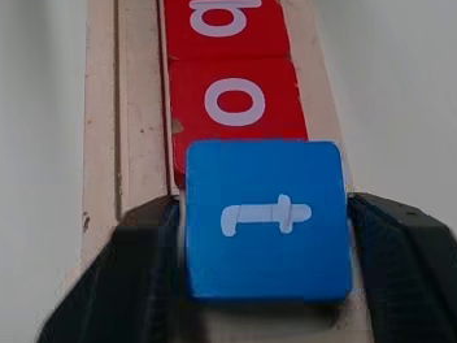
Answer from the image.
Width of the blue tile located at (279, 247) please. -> 30 mm.
